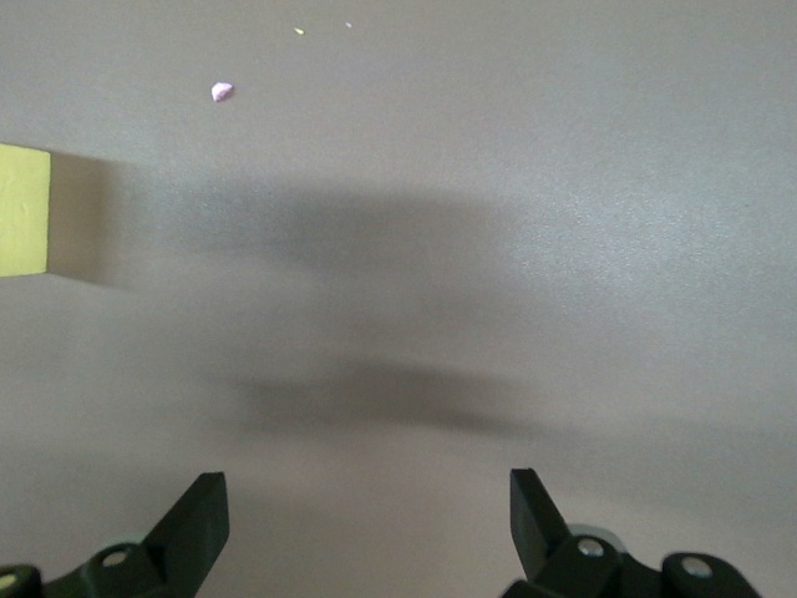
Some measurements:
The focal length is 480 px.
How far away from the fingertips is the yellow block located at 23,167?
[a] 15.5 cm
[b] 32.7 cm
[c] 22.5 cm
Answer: [c]
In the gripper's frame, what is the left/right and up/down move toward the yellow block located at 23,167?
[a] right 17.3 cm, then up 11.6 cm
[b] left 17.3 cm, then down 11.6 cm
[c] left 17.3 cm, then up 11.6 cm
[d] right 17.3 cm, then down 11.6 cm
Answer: [c]
